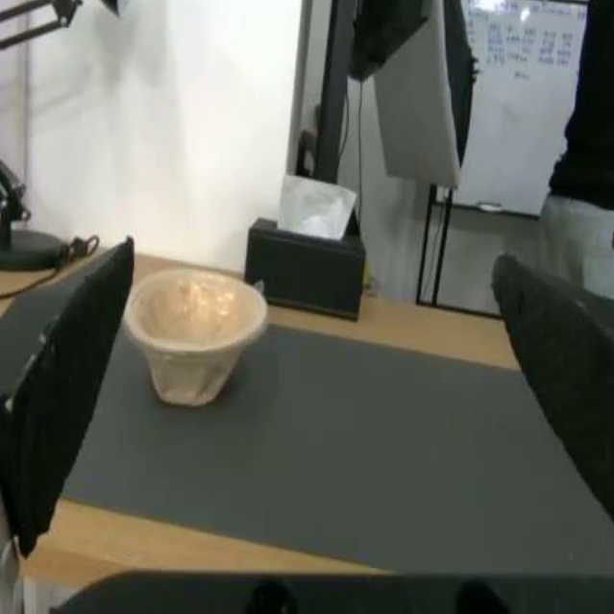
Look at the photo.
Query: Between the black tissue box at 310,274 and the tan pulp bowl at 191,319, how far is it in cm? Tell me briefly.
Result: Straight line: 26 cm.
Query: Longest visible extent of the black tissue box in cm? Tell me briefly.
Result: Around 20 cm long.
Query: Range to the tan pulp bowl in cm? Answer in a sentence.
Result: I'd say 57 cm.
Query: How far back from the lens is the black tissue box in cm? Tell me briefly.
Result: About 77 cm.
